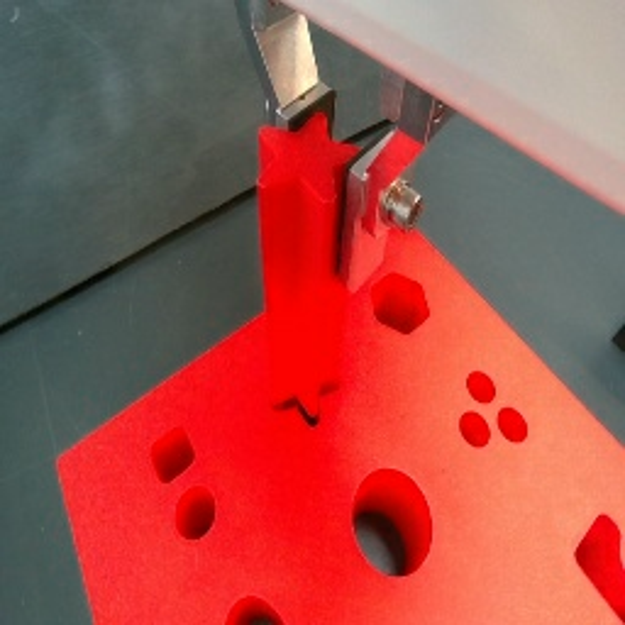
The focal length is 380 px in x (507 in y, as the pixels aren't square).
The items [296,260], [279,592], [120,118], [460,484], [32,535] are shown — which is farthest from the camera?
[120,118]

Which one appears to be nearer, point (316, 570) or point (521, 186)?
point (316, 570)

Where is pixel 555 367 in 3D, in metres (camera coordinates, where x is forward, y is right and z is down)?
(0.267, 0.176, 0.028)

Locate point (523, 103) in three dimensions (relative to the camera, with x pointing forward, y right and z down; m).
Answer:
(0.063, 0.037, -0.027)

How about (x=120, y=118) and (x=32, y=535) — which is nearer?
(x=32, y=535)

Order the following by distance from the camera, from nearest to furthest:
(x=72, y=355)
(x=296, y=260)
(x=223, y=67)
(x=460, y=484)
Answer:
(x=296, y=260), (x=460, y=484), (x=72, y=355), (x=223, y=67)

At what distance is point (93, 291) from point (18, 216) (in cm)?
6.1

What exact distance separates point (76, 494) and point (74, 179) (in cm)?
18.5

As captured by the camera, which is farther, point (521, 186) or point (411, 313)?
point (521, 186)

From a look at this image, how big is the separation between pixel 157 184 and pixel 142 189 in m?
0.011

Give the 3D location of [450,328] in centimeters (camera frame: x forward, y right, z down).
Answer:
(21.9, 8.3, 0.6)

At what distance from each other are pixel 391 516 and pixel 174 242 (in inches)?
8.96

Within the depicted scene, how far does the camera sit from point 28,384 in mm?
253

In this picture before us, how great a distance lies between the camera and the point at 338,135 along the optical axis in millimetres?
371

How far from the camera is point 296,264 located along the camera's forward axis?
13.2 cm

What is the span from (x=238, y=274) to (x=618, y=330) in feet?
0.932

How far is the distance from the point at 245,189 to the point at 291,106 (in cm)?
21.6

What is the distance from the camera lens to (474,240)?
1.065 ft

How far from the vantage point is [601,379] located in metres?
0.263

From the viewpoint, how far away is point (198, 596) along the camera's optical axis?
15.4 cm

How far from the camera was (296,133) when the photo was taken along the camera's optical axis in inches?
4.97

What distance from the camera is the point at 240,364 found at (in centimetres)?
20.6

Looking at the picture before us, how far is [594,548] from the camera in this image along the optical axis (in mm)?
178
